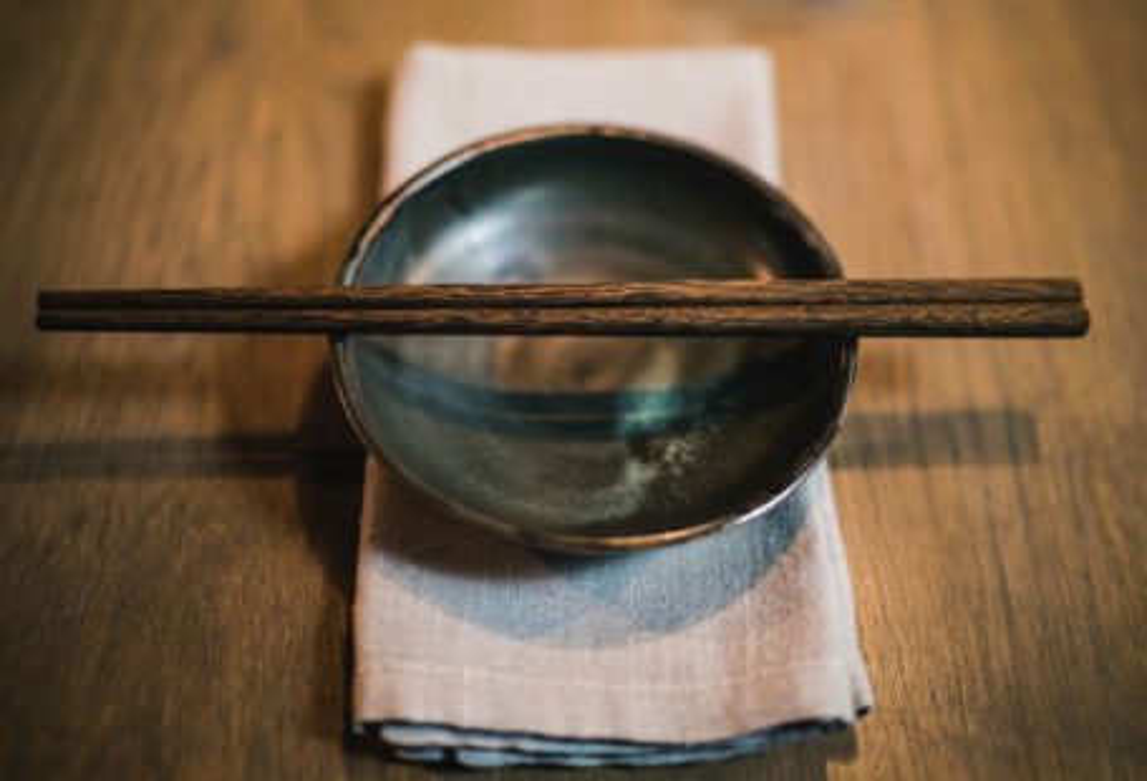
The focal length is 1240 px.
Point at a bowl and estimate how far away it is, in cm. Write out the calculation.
Position in the image: (591, 394)
Edge pixels: (339, 278), (843, 409)
Size in the image = sqrt((843 - 339)^2 + (409 - 278)^2) = 521 px
True size ≈ 12.3 cm
Distance from the camera = focal length * true size / size in the image = 1240 * 12.3 / 521 = 29.3 cm
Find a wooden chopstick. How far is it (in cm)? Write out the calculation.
Position in the image: (591, 321)
Edge pixels: (39, 313), (1082, 313)
Size in the image = 1082 - 39 = 1043 px
True size ≈ 22.7 cm
Distance from the camera = focal length * true size / size in the image = 1240 * 22.7 / 1043 = 27.0 cm
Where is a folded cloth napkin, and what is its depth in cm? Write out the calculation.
Position in the image: (596, 615)
Edge pixels: (570, 56), (611, 762)
Size in the image = sqrt((611 - 570)^2 + (762 - 56)^2) = 707 px
True size ≈ 15.1 cm
Distance from the camera = focal length * true size / size in the image = 1240 * 15.1 / 707 = 26.5 cm
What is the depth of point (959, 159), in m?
0.356
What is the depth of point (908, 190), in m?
0.349
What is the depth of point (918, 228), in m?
0.341
